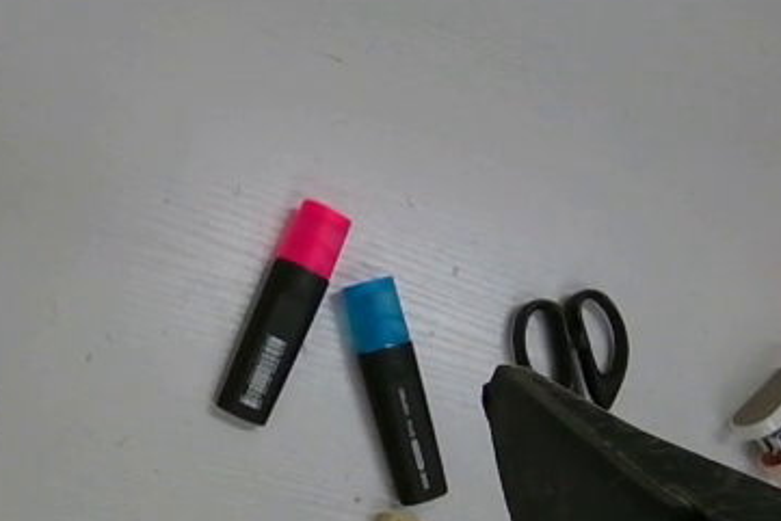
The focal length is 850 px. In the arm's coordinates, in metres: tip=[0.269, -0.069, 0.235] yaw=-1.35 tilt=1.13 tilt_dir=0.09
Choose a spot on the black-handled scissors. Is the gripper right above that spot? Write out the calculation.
Black-handled scissors: pixel (572, 353)
Going straight down, the gripper lands at: (112, 443)
Offset right in the image ≈ 0.224 m
Offset up in the image ≈ 0.045 m
Image right, in the arm's axes = (cos(yaw), sin(yaw)) = (cos(-1.35), sin(-1.35)) = (0.219, -0.976)
Image up, in the arm's axes = (-sin(yaw), cos(yaw)) = (0.976, 0.219)
Move = offset right × image right + offset up × image up = 0.224 × (0.219, -0.976) + 0.045 × (0.976, 0.219) = (0.093, -0.209) m
Target = tip + move = (0.269, -0.069) + (0.093, -0.209) = (0.362, -0.278) m
Length of the move = √(0.093² + (-0.209)²) = 0.229 m
Lined up (within 0.02 m)? 0.229 ≥ 0.02, so no
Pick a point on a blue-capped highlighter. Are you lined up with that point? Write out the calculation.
Blue-capped highlighter: pixel (384, 349)
Going straight down, the gripper lands at: (112, 443)
Offset right in the image ≈ 0.119 m
Offset up in the image ≈ 0.042 m
Image right, in the arm's axes = (cos(yaw), sin(yaw)) = (cos(-1.35), sin(-1.35)) = (0.219, -0.976)
Image up, in the arm's axes = (-sin(yaw), cos(yaw)) = (0.976, 0.219)
Move = offset right × image right + offset up × image up = 0.119 × (0.219, -0.976) + 0.042 × (0.976, 0.219) = (0.067, -0.107) m
Target = tip + move = (0.269, -0.069) + (0.067, -0.107) = (0.336, -0.176) m
Length of the move = √(0.067² + (-0.107)²) = 0.126 m
Lined up (within 0.02 m)? 0.126 ≥ 0.02, so no
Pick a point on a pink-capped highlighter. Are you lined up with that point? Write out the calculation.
Pink-capped highlighter: pixel (301, 269)
Going straight down, the gripper lands at: (112, 443)
Offset right in the image ≈ 0.080 m
Offset up in the image ≈ 0.076 m
Image right, in the arm's axes = (cos(yaw), sin(yaw)) = (cos(-1.35), sin(-1.35)) = (0.219, -0.976)
Image up, in the arm's axes = (-sin(yaw), cos(yaw)) = (0.976, 0.219)
Move = offset right × image right + offset up × image up = 0.080 × (0.219, -0.976) + 0.076 × (0.976, 0.219) = (0.092, -0.061) m
Target = tip + move = (0.269, -0.069) + (0.092, -0.061) = (0.361, -0.130) m
Length of the move = √(0.092² + (-0.061)²) = 0.110 m
Lined up (within 0.02 m)? 0.110 ≥ 0.02, so no
